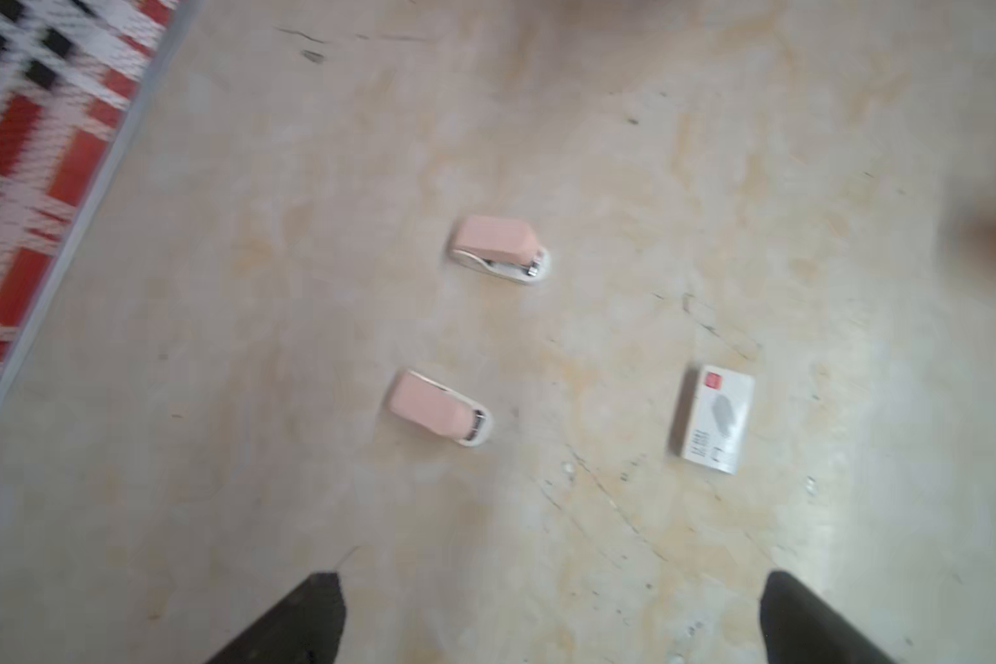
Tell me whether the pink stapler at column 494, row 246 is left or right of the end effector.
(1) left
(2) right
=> 1
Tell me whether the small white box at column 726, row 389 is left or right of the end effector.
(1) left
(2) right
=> 2
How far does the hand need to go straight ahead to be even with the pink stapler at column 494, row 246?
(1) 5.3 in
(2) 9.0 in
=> 2
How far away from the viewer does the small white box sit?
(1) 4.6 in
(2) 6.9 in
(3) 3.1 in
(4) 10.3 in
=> 4
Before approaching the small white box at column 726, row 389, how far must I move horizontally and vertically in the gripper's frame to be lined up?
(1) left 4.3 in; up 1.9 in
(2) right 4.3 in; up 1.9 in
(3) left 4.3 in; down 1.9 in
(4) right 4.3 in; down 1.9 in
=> 4
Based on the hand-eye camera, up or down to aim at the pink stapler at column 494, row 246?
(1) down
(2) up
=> 2
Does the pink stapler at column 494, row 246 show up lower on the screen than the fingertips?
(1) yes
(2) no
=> 2
